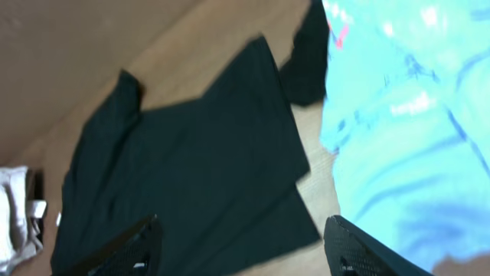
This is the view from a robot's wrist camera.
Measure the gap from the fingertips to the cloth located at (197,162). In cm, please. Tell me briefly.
40.2 cm away.
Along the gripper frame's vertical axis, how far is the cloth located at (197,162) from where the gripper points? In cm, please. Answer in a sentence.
It's 17.5 cm down in the gripper's frame.
